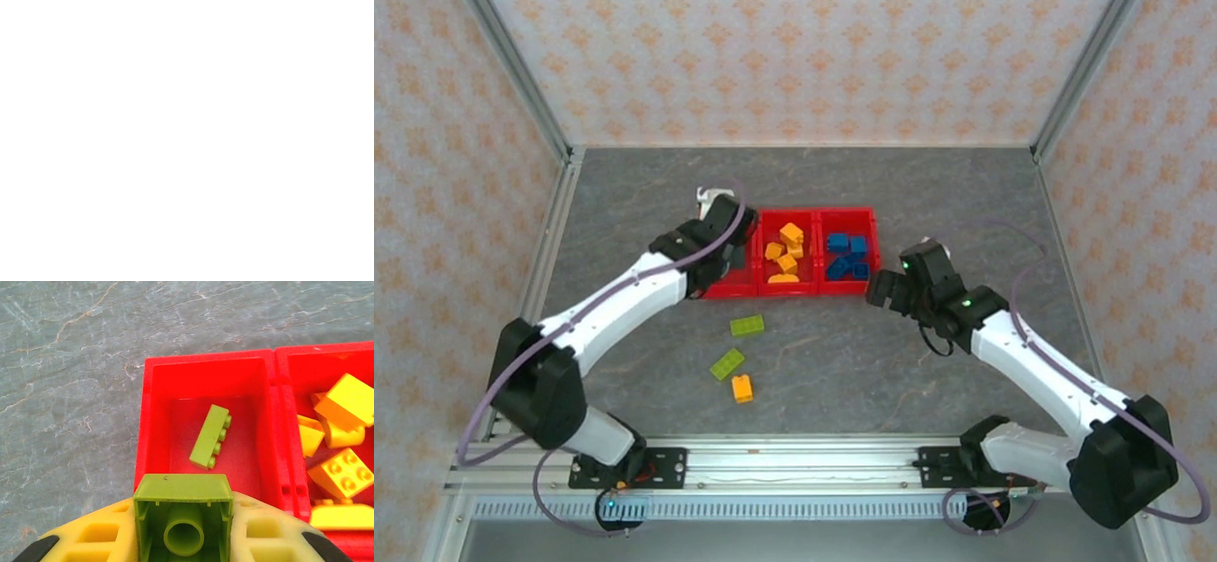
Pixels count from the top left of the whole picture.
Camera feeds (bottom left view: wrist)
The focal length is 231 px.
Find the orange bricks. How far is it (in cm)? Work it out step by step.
Position in the image: (342, 477)
Edge pixels: (323, 488), (363, 463)
Apparent span = √((363 - 323)² + (488 - 463)²) = 47 px
Actual span ≈ 4.0 cm
Distance = focal length × actual span / apparent span = 231 × 4.0 / 47 = 19.7 cm
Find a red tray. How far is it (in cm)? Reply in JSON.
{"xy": [204, 361], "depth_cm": 21.2}
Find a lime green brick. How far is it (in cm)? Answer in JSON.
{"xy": [182, 516], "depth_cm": 7.4}
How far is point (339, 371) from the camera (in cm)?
22.0
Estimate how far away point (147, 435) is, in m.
0.20
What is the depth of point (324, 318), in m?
0.30
